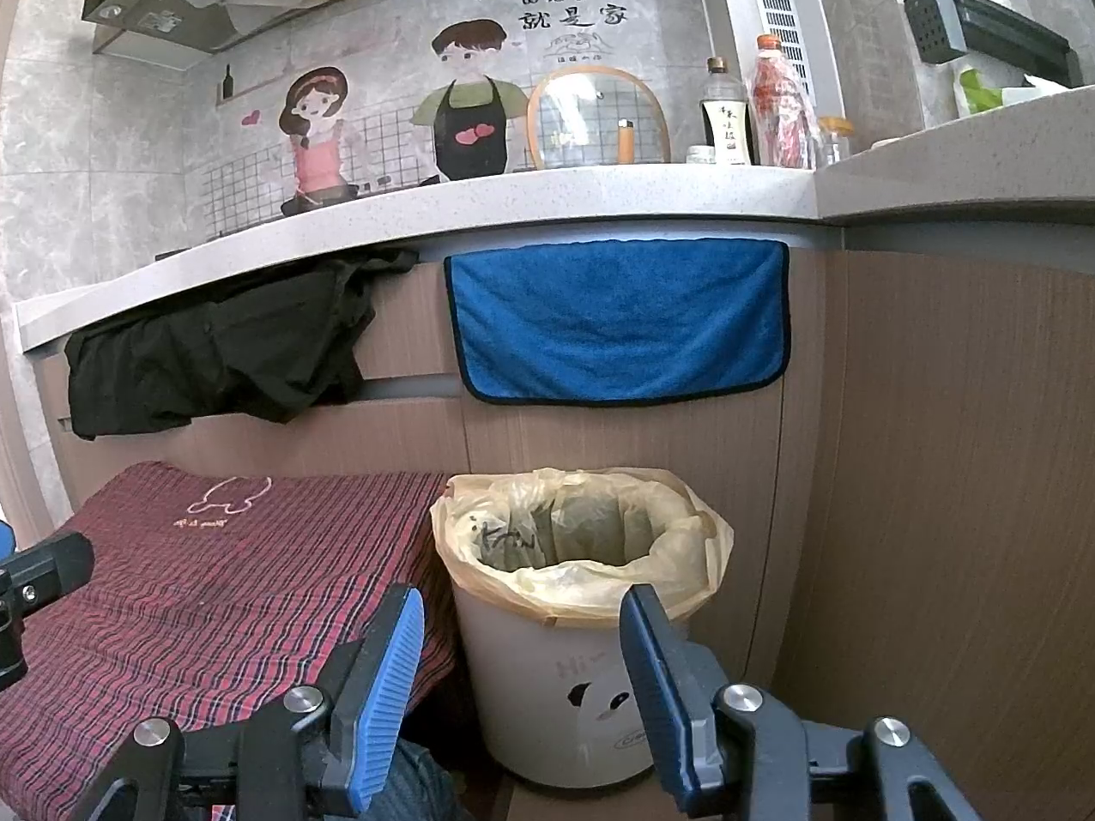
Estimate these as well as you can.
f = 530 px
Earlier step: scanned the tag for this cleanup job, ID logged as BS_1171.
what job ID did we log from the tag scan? The logged job ID was BS_1171.
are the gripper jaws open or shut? open
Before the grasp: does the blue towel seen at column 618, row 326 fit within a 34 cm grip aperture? yes
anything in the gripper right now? no, nothing
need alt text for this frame A robot gripper in front of a lined bin in a kitchen, with cloths hanging from the cabinets.
